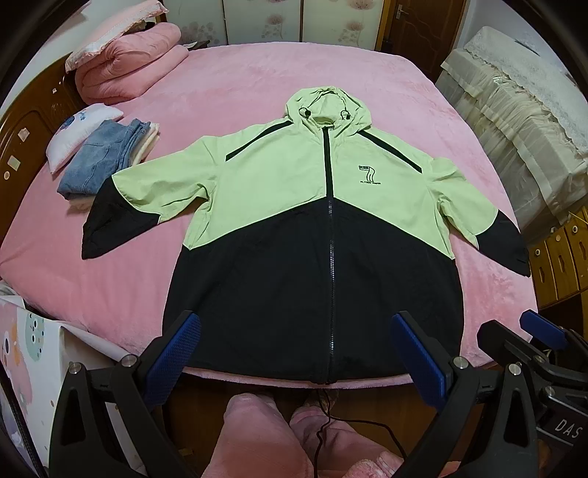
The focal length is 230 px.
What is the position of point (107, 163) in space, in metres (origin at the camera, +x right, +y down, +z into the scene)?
(-0.506, -0.238, 0.429)

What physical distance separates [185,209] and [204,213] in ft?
0.176

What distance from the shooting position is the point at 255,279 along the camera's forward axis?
0.376 m

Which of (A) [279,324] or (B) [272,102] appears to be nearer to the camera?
(A) [279,324]

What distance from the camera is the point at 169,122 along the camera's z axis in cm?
59.1

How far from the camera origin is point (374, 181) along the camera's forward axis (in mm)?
478

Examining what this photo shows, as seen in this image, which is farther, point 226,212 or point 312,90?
point 312,90

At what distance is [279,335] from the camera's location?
34.1 cm

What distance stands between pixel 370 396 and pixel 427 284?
0.634 metres

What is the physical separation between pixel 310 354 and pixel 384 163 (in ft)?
1.508

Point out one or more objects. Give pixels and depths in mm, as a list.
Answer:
- bed (235, 96): 646 mm

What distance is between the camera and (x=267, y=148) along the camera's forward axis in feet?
1.632

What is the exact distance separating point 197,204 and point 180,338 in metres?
0.406

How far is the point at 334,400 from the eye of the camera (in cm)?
70.4

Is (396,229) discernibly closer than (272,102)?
Yes

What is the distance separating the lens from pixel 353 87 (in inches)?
27.21

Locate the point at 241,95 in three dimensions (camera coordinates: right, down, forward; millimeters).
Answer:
(-180, -546, 649)

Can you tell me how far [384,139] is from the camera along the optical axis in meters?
0.532
